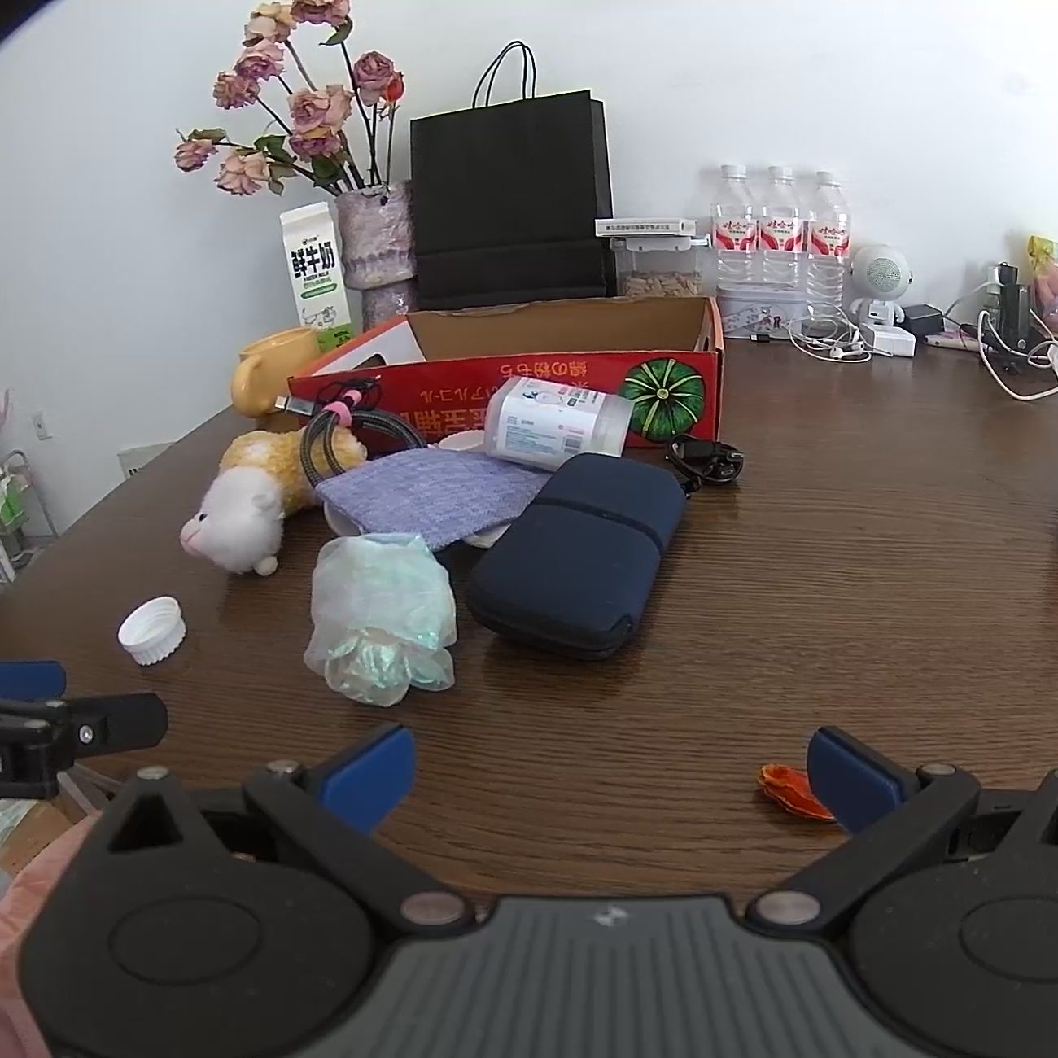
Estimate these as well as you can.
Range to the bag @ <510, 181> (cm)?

61.9 cm

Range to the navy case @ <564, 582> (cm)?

24.2 cm

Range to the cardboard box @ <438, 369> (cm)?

38.5 cm

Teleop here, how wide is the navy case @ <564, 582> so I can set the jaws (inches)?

2.6 in

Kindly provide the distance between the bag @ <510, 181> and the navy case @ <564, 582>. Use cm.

63.6 cm

